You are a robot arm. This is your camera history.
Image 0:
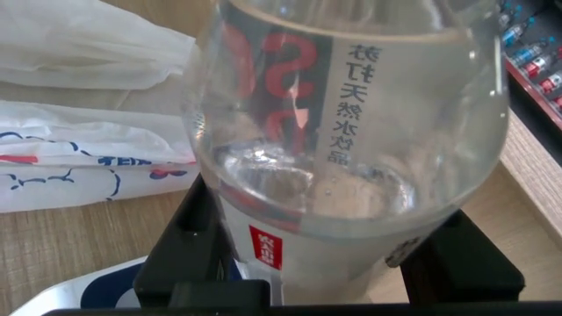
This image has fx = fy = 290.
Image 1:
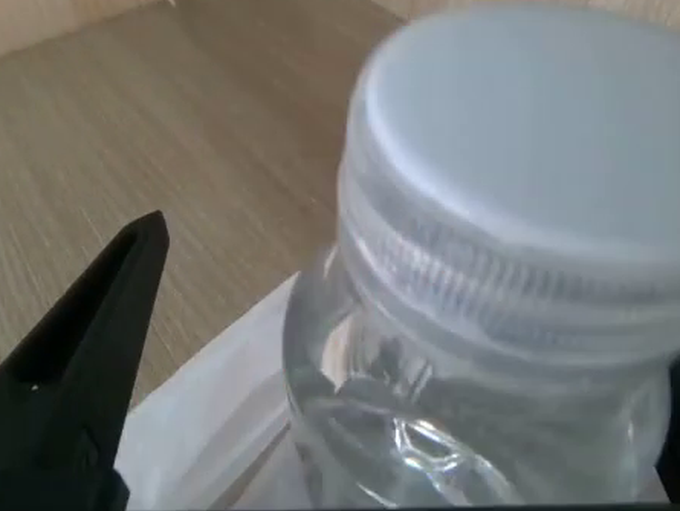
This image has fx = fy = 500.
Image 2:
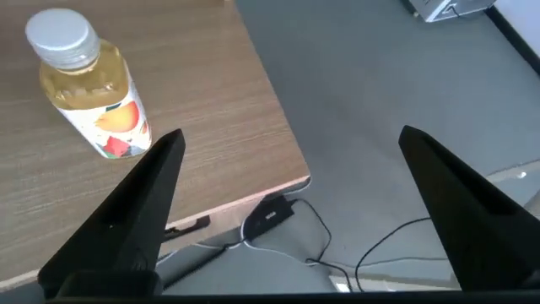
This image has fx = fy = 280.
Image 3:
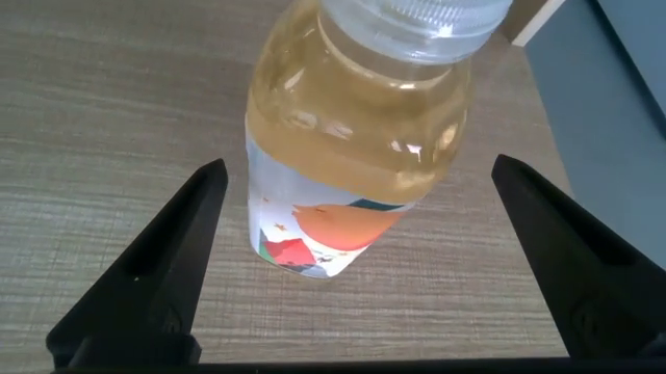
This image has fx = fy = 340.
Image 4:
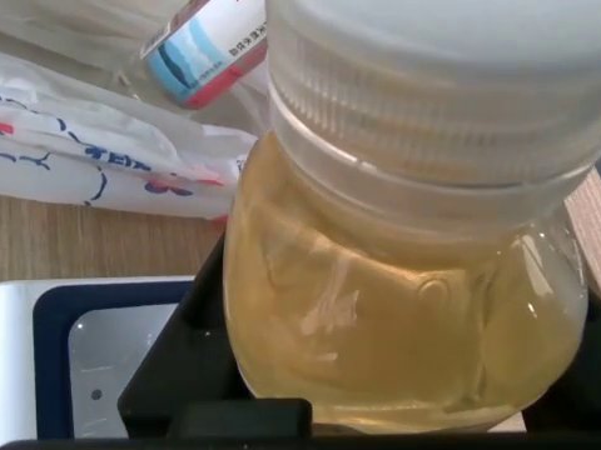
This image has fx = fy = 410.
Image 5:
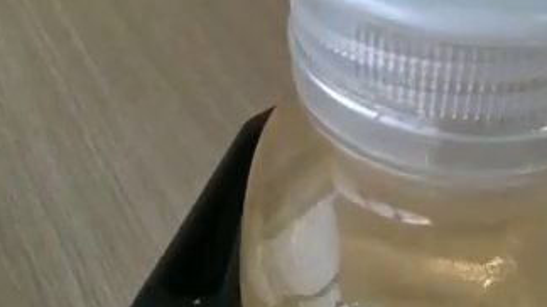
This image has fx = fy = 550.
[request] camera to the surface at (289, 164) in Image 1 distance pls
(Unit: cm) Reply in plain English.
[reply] About 30.6 cm from the camera.
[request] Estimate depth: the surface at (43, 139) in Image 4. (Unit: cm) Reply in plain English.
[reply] Maybe 19.3 cm.
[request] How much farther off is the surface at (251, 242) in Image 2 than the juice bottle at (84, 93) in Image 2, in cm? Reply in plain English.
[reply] by 82.4 cm
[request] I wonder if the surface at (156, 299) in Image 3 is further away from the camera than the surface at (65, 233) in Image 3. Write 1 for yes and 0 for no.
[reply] 0
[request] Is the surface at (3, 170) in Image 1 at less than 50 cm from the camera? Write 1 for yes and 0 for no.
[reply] 1
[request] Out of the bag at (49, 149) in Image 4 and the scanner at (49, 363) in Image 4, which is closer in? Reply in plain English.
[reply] The scanner sits closer.
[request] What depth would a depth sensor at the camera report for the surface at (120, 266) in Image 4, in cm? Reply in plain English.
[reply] Roughly 26.2 cm.
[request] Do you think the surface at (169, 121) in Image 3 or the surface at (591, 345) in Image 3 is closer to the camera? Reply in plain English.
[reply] The surface at (591, 345) in Image 3, by the look of it.
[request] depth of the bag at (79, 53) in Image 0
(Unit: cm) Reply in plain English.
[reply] Roughly 25.3 cm from the viewpoint.
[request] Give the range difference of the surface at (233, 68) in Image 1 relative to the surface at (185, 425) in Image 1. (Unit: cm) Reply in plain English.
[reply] That's about 20.6 cm.
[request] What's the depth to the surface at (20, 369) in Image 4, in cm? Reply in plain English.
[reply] 15.4 cm from the camera.
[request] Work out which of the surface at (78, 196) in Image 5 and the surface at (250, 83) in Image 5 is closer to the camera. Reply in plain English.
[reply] The surface at (78, 196) in Image 5 is the nearer one.
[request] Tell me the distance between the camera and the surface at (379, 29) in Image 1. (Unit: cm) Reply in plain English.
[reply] About 39.6 cm from the camera.
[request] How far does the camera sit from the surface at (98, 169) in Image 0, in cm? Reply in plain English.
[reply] Estimated at 18.0 cm.
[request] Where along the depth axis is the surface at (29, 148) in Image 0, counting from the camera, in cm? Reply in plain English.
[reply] Looks like 14.9 cm.
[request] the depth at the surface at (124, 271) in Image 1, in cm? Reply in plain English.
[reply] The depth is 9.0 cm.
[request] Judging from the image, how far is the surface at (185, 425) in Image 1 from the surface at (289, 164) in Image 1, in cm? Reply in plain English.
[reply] I get 18.3 cm.
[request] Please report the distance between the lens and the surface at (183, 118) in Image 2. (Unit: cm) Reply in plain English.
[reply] 36.8 cm or so.
